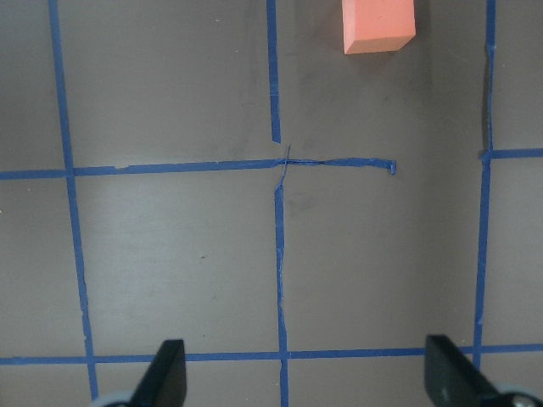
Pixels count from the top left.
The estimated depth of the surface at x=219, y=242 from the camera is 469 millimeters.
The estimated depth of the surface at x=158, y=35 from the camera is 432 millimeters.
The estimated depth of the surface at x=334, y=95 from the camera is 438 millimeters.
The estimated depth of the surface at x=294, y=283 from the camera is 475 millimeters.
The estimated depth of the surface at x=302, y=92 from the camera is 439 millimeters.
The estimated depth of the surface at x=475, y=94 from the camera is 433 millimeters.
